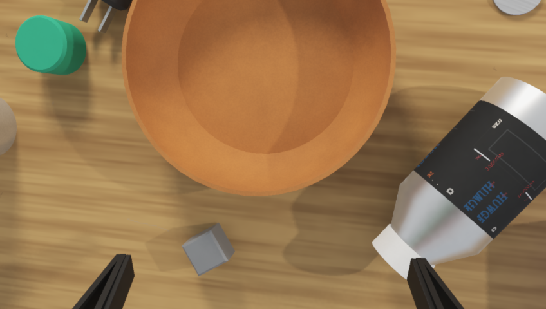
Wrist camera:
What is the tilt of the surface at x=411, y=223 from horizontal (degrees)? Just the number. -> 47
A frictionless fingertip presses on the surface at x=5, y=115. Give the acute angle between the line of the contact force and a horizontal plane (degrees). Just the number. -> 2
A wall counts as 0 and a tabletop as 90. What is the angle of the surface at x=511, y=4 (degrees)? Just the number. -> 90
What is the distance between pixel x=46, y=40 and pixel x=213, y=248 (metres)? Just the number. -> 0.147
